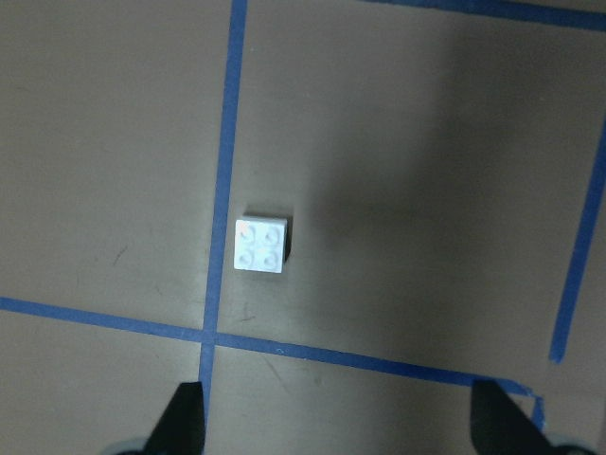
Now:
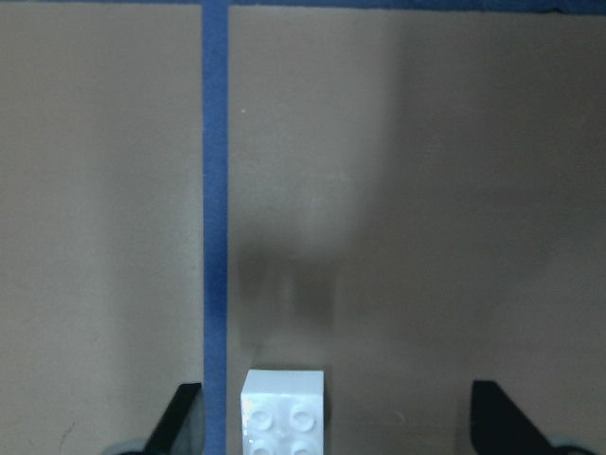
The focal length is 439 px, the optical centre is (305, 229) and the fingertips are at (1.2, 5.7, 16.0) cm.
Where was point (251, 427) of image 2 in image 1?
[240, 242]
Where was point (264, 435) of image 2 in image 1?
[247, 248]
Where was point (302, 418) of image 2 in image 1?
[271, 238]
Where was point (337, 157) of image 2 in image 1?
[307, 83]
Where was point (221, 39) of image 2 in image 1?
[243, 6]
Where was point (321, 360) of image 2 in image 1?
[286, 213]
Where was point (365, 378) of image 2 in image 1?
[312, 227]
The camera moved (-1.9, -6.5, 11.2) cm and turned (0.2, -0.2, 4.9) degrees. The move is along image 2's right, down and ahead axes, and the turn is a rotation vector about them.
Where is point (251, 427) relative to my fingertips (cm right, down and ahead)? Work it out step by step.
Match in image 1: (240, 242)
Lens distortion: small
With the camera's turn undone = (240, 242) rotated by (-0.2, 0.2, -4.9) degrees = (243, 249)
Disparity in y = 249 − 427 = -178 px
Pixels from centre = 249 − 229 = 20 px
Depth = (focal length × move down − pixels from centre × move ahead) / disparity = (439 × (-6.5) − 20 × 11.2) / (-178) = (-2853.5 − 224) / (-178) = -3077.5 / (-178) = 17.3 cm
Right of the camera = (x − centre x) × depth / focal length = (251 − 305) × 17.3 / 439 = -2.1 cm
Down from the camera = (y − centre y) × depth / focal length = (427 − 229) × 17.3 / 439 = 7.8 cm
Offset = (right, down, depth) − fingertips = (-2.1, 7.8, 17.3) − (1.2, 5.7, 16.0) = (-3.3, 2.1, 1.3) cm
Between the fingers? no
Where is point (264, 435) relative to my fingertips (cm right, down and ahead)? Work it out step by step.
Match in image 1: (247, 248)
Lens distortion: small
With the camera's turn undone = (247, 248) rotated by (-0.2, 0.2, -4.9) degrees = (250, 254)
Disparity in y = 254 − 435 = -181 px
Pixels from centre = 254 − 229 = 25 px
Depth = (focal length × move down − pixels from centre × move ahead) / disparity = (439 × (-6.5) − 25 × 11.2) / (-181) = (-2853.5 − 280) / (-181) = -3133.5 / (-181) = 17.3 cm
Right of the camera = (x − centre x) × depth / focal length = (264 − 305) × 17.3 / 439 = -1.6 cm
Down from the camera = (y − centre y) × depth / focal length = (435 − 229) × 17.3 / 439 = 8.1 cm
Offset = (right, down, depth) − fingertips = (-1.6, 8.1, 17.3) − (1.2, 5.7, 16.0) = (-2.8, 2.4, 1.3) cm
Between the fingers? no
